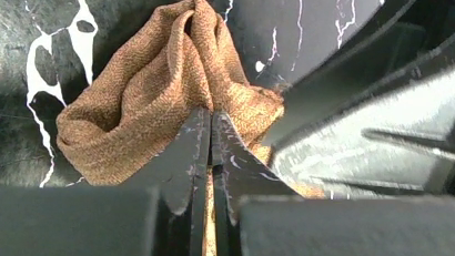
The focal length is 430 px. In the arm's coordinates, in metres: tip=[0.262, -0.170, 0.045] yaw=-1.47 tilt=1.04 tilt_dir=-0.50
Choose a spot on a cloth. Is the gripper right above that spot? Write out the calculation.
Cloth: pixel (179, 67)
Spot straight below the gripper: (148, 107)
Gap right in the picture ≈ -0.012 m, after correcting for the viewing angle (in raw pixels, the point is right of the landing spot)
Gap up in the picture ≈ 0.019 m
Picture right, in the arm's axes = (cos(yaw), sin(yaw)) = (cos(-1.47), sin(-1.47)) = (0.101, -0.995)
Picture up, in the arm's axes = (-sin(yaw), cos(yaw)) = (0.995, 0.101)
Move = gap right × picture right + gap up × picture up = -0.012 × (0.101, -0.995) + 0.019 × (0.995, 0.101) = (0.018, 0.014) m
Target = tip + move = (0.262, -0.170) + (0.018, 0.014) = (0.280, -0.156) m
Distance to move = √(0.018² + 0.014²) = 0.023 m
Lined up (within 0.02 m)? 0.023 ≥ 0.02, so no
